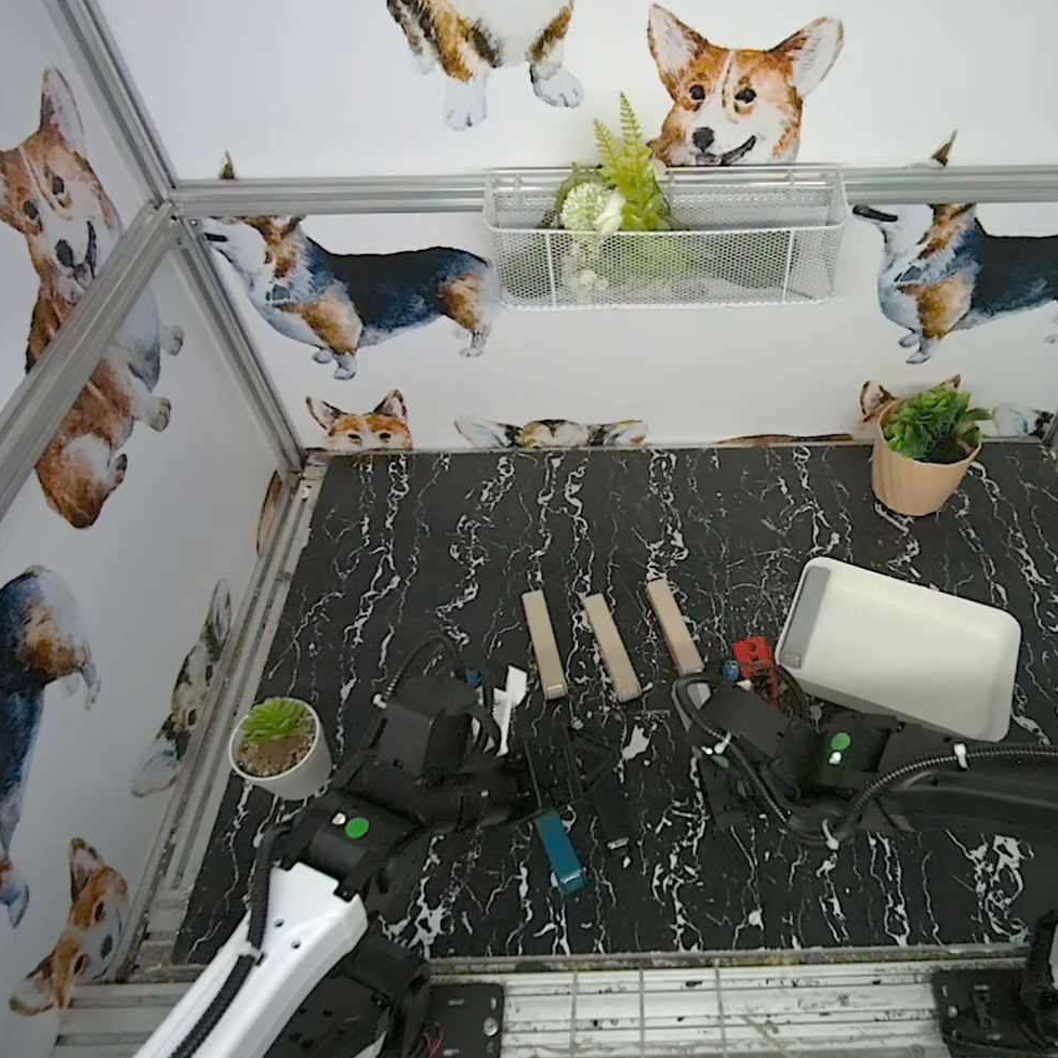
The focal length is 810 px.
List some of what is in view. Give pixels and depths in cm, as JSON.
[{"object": "black plier", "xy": [599, 763], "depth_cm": 72.4}, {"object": "small white potted succulent", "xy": [280, 746], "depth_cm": 84.8}, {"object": "beige plier", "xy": [550, 653], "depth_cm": 98.6}]
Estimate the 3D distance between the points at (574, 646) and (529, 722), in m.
0.114
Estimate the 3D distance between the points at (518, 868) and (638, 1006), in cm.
17.9
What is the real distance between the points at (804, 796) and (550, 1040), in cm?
36.5
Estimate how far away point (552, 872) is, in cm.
83.5
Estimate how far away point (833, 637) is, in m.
1.038
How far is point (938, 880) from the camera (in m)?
0.841
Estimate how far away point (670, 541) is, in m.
1.127
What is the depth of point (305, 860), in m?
0.537
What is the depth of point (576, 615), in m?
1.052
